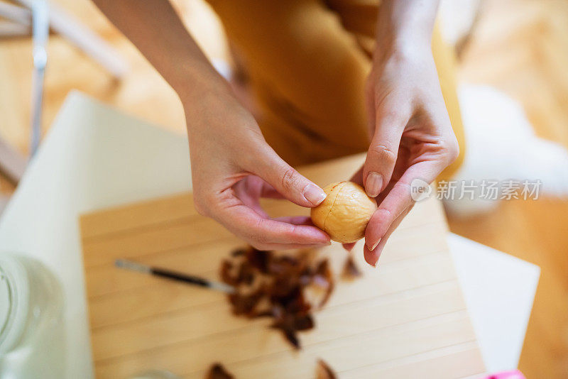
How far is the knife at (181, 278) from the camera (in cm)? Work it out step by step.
Opposite edges: (114, 262), (234, 290)
True size across the line of sight: about 7.7 cm
Size in pixels = sqrt((234 - 114)^2 + (290 - 262)^2) = 123 px
Focal length: about 1030 px
Distance = focal length * true size / size in pixels = 1030 * 7.7 / 123 = 64.5 cm
